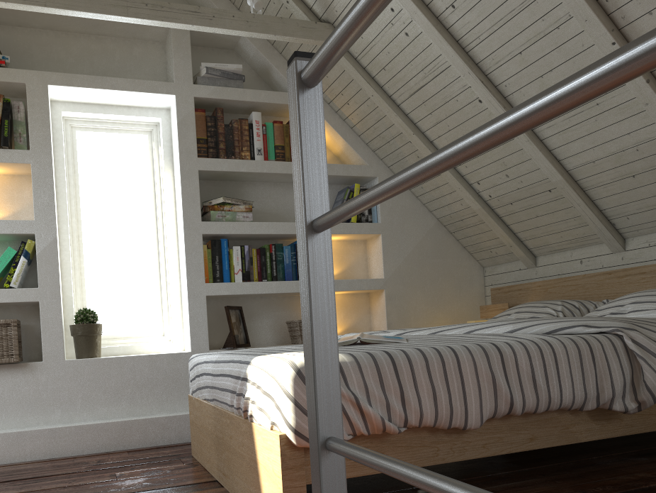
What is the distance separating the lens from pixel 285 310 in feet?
11.8

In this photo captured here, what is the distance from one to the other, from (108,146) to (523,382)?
8.93 ft

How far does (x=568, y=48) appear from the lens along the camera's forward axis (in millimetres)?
2371

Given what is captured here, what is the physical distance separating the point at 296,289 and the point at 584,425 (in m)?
1.91

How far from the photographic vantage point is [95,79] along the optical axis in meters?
3.21

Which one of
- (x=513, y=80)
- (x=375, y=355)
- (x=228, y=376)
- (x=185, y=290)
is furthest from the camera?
(x=185, y=290)

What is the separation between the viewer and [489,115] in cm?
288

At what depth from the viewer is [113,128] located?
3.50 meters

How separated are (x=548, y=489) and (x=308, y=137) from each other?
4.88ft

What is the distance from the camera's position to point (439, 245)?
3.79m

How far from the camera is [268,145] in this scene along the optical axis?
354 centimetres

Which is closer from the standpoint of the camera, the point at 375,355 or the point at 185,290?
the point at 375,355

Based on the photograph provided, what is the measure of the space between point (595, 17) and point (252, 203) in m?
1.90

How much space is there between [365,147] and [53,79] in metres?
1.66

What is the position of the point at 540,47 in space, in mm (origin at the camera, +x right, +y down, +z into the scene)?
(788, -731, 2446)

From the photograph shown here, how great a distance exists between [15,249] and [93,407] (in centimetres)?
89

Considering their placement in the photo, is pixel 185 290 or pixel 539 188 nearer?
pixel 539 188

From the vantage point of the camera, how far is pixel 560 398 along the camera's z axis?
1.68 m

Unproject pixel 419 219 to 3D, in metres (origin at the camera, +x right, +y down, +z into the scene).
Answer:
(0.54, -0.16, 3.77)

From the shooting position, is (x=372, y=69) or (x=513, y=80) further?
(x=372, y=69)

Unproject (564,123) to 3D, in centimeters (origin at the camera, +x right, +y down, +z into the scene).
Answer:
(96, -49, 264)

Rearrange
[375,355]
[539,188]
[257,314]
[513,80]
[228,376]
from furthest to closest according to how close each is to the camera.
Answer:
[257,314]
[539,188]
[513,80]
[228,376]
[375,355]

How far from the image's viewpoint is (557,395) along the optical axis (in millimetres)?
1671
